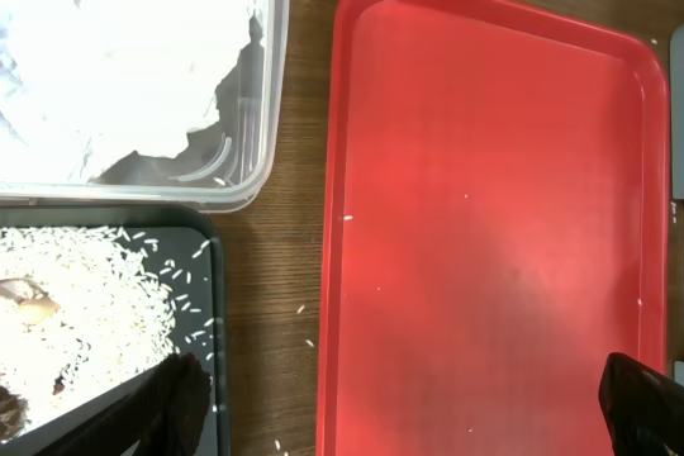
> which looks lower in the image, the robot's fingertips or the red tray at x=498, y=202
the robot's fingertips
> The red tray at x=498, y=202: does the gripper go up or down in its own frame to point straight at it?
down
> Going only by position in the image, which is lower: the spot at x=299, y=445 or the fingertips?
the spot at x=299, y=445
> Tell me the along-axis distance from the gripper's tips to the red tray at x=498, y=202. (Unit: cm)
about 22 cm
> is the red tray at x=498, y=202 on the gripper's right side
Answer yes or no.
yes
